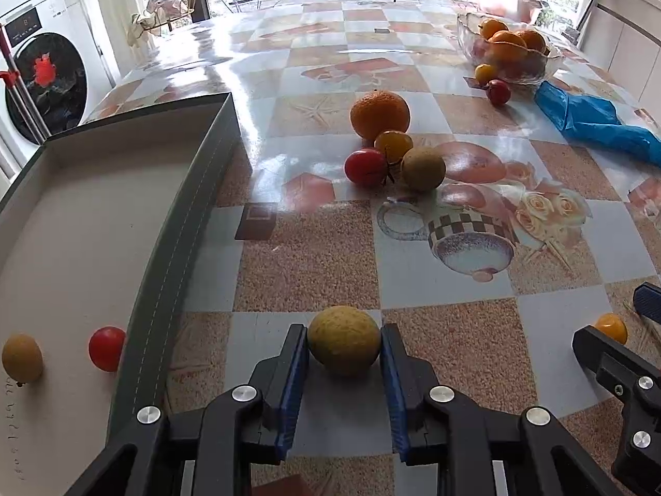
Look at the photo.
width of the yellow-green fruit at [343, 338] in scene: 2.6 centimetres
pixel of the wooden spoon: not visible
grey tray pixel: [196, 207]
